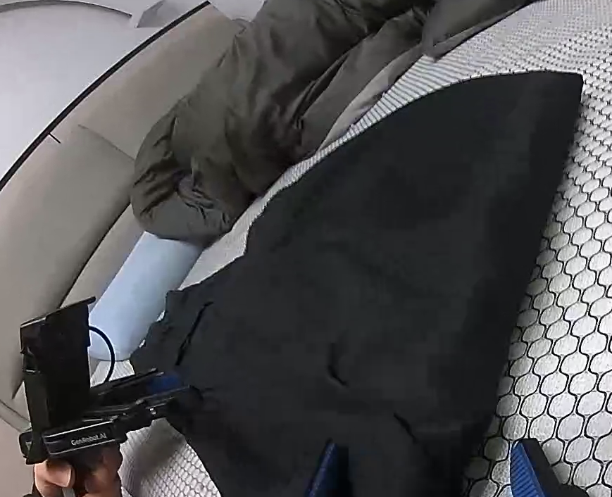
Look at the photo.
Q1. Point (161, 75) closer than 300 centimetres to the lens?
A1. yep

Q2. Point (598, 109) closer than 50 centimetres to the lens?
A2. yep

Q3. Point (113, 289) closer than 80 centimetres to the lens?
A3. nope

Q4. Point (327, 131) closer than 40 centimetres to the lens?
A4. nope

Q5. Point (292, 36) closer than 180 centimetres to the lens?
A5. yep

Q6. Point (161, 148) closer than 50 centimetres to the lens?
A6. nope

